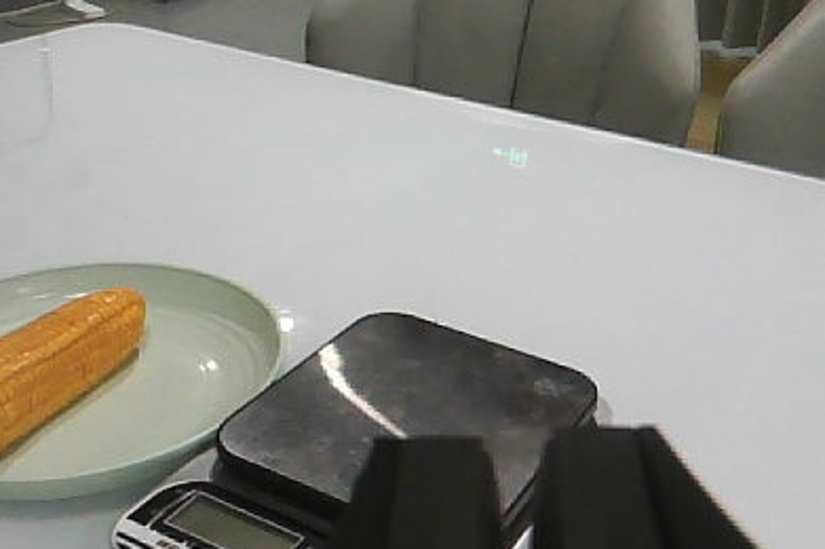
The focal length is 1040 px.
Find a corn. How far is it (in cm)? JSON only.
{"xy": [30, 372], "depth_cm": 48.2}
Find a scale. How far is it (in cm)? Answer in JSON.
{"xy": [406, 402], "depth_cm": 48.2}
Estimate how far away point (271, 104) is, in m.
0.964
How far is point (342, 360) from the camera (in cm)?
50.9
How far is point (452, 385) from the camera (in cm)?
49.7
